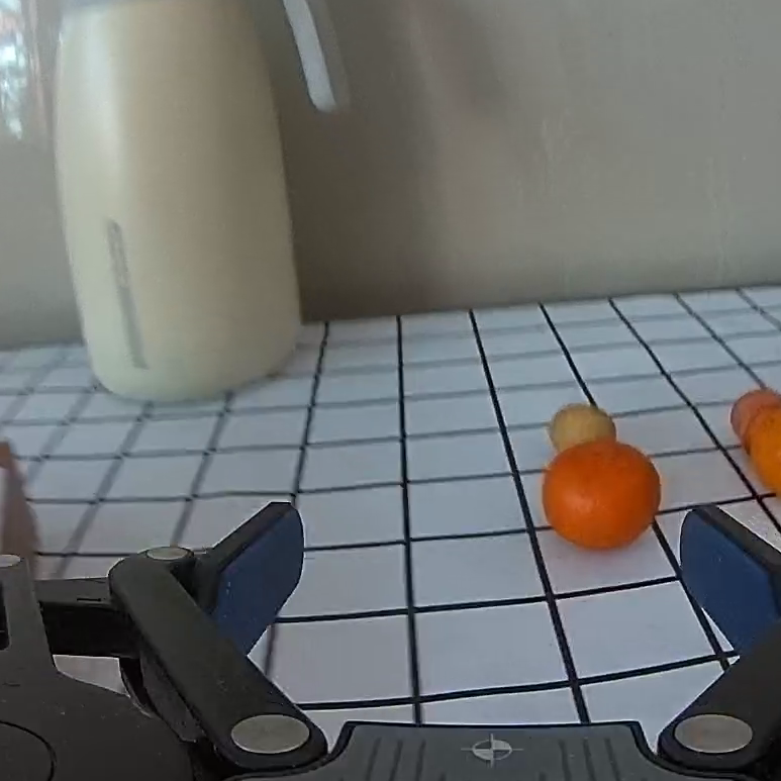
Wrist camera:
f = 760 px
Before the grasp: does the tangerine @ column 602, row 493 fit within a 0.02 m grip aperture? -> no
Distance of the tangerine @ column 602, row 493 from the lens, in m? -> 0.253 m
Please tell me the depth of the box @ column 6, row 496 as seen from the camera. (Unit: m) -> 0.228 m
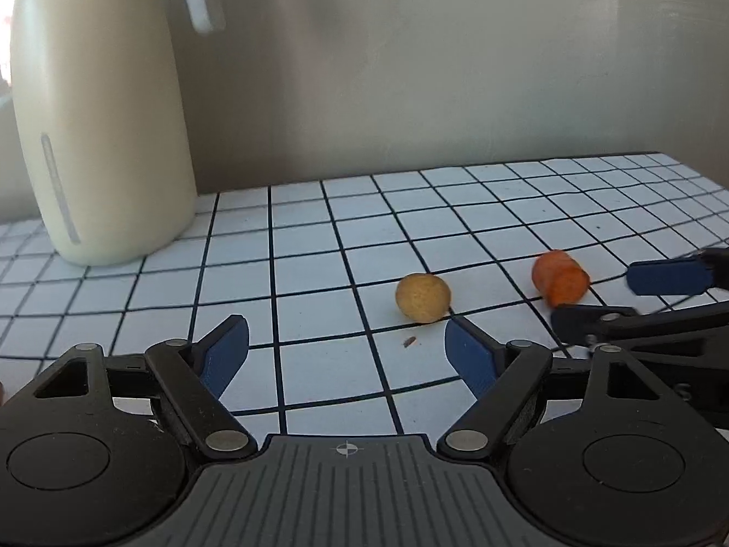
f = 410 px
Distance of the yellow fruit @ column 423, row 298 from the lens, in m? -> 0.195 m
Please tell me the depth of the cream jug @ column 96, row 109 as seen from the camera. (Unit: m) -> 0.213 m
